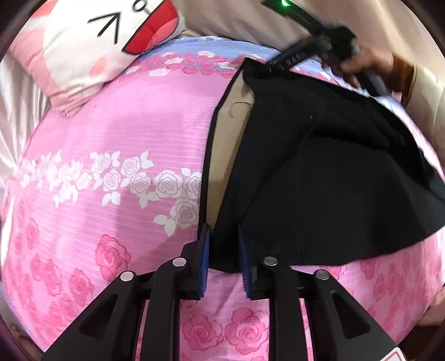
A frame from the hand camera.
What's the as-the-crow-flies distance from the pink rose-print bedspread seen at [117, 144] to the surface at [246, 224]?
a: 6.3 inches b: 12.9 inches
a: 6.3 inches

depth from camera for the surface at [213, 92]
a: 4.5 inches b: 8.3 inches c: 15.5 inches
b: 8.3 inches

Find the distance between the pink rose-print bedspread seen at [117, 144] and the camera.
a: 3.5 inches b: 2.0 inches c: 6.2 inches d: 11.1 inches
c: 6.2 inches

